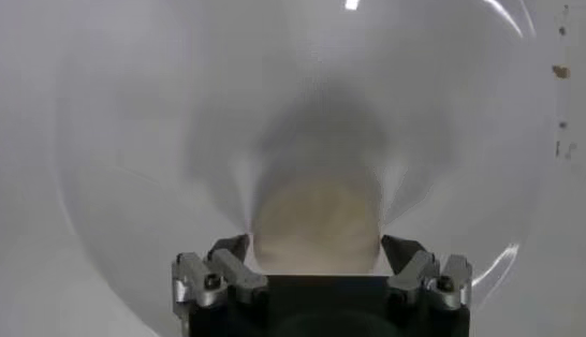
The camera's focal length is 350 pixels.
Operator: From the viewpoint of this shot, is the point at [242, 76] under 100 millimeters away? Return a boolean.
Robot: False
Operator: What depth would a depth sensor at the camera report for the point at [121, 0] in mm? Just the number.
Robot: 211
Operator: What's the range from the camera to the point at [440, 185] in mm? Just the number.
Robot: 247
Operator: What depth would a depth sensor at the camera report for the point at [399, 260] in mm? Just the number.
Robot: 191
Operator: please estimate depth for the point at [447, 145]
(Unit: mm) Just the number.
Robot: 245
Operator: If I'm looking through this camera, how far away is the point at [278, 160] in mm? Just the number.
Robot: 239
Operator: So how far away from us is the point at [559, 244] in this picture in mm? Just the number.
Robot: 254
